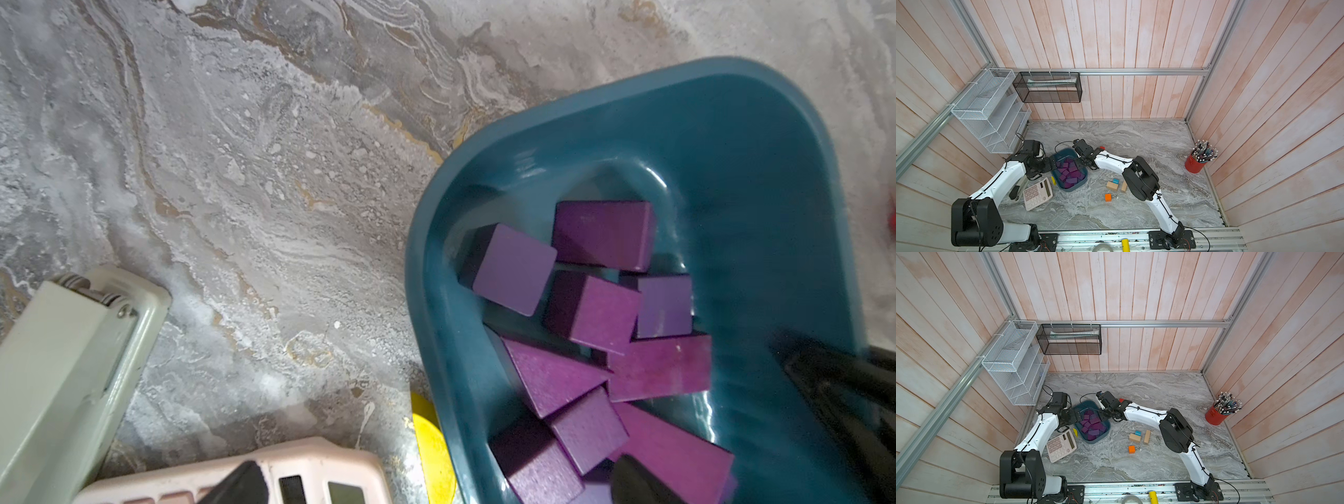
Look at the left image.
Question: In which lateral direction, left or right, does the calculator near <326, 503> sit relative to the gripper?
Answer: left

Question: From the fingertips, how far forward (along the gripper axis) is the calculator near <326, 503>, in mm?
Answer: approx. 28 mm

